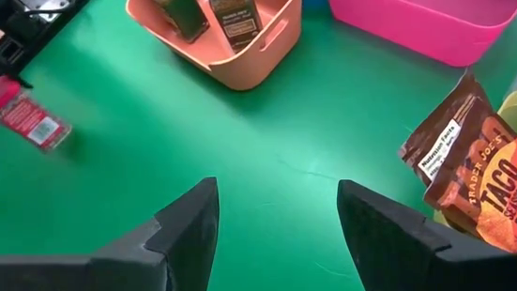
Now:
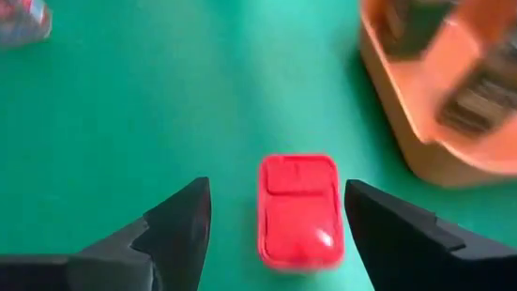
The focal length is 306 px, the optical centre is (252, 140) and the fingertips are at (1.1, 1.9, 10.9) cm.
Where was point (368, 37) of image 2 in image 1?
[162, 40]
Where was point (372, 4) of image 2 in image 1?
[152, 20]
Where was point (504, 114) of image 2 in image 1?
[250, 24]
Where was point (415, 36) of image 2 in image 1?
[187, 19]
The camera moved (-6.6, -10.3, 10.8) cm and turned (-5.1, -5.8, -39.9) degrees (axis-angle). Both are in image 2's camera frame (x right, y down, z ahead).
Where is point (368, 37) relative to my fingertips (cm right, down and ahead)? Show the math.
Same point in image 1: (162, 40)
Lens distortion: small
Corrected for the turn = (162, 40) rotated by (5.1, 5.8, 39.9) degrees = (285, -13)
Parallax in x = 285 - 368 = -83 px
Pixels from centre = 285 - 252 = 33 px
Depth = (focal length * move right - pixels from centre * move ahead) / parallax = (306 * (-6.6) - 33 * 10.8) / (-83) = (-2019.6 - 356.4) / (-83) = -2376 / (-83) = 28.6 cm
Right of the camera: about 11.0 cm
Down from the camera: about -9.8 cm
From the fingertips = (right, down, depth) - fingertips = (11.0, -9.8, 28.6) - (1.1, 1.9, 10.9) = (9.9, -11.7, 17.7) cm
Between the fingers? no
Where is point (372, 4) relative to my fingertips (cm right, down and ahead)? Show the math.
Same point in image 1: (152, 20)
Lens distortion: small
Corrected for the turn = (152, 20) rotated by (5.1, 5.8, 39.9) degrees = (291, -37)
Parallax in x = 291 - 372 = -81 px
Pixels from centre = 291 - 252 = 39 px
Depth = (focal length * move right - pixels from centre * move ahead) / parallax = (306 * (-6.6) - 39 * 10.8) / (-81) = (-2019.6 - 421.2) / (-81) = -2440.8 / (-81) = 30.1 cm
Right of the camera: about 12.0 cm
Down from the camera: about -13.5 cm
From the fingertips = (right, down, depth) - fingertips = (12.0, -13.5, 30.1) - (1.1, 1.9, 10.9) = (10.9, -15.4, 19.2) cm
Between the fingers? no
